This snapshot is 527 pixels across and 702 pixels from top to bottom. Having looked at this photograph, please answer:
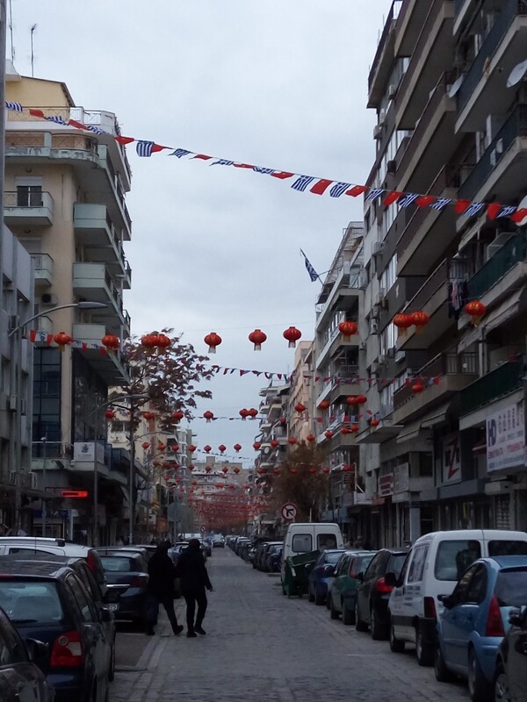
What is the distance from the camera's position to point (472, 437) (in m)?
39.2

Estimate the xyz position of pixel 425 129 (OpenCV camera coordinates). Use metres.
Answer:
(4.95, -6.78, 38.72)

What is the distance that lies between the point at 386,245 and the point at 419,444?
408 inches

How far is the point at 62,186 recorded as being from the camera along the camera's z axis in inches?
2227

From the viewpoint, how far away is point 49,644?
10055 millimetres

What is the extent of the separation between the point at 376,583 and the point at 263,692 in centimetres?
766

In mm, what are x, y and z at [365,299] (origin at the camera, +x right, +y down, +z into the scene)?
(5549, -2786, 68688)

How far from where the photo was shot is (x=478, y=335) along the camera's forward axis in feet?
117

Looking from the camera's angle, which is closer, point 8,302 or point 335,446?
point 8,302

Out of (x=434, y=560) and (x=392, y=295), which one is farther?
(x=392, y=295)

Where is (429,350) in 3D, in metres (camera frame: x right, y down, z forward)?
(6.23, -0.02, 47.41)

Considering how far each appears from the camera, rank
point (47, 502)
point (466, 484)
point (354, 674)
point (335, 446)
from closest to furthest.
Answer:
1. point (354, 674)
2. point (466, 484)
3. point (47, 502)
4. point (335, 446)

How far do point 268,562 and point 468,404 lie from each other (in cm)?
3166

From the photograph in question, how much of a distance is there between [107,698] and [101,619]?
93 centimetres

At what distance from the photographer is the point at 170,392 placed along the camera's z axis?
54000 mm

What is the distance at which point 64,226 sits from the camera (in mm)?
56688

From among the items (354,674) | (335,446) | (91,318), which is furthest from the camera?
(335,446)

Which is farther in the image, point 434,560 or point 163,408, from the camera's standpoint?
point 163,408

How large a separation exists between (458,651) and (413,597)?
11.7 feet

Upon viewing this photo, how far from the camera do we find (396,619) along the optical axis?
18.5 meters

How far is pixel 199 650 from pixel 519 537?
18.6 ft

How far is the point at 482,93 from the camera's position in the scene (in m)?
31.2

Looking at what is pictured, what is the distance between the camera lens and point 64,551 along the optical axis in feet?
55.0
